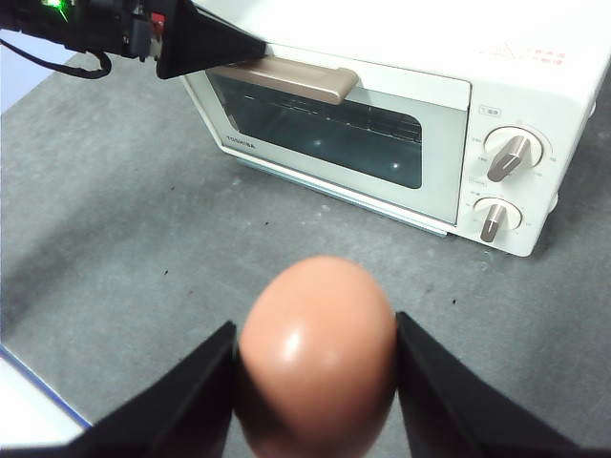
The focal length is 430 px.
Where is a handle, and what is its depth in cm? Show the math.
Pixel: (298, 78)
Edges: (279, 90), (286, 60)
Span in pixels = √((286 - 279)² + (90 - 60)²) = 31 px
Actual span ≈ 2.4 cm
Distance from the camera = focal length · actual span / span in pixels = 430 · 2.4 / 31 = 33.3 cm
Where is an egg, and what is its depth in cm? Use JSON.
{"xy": [315, 386], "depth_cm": 9.0}
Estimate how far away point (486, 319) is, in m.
0.38
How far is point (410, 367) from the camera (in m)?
0.10
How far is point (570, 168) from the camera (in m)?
0.45
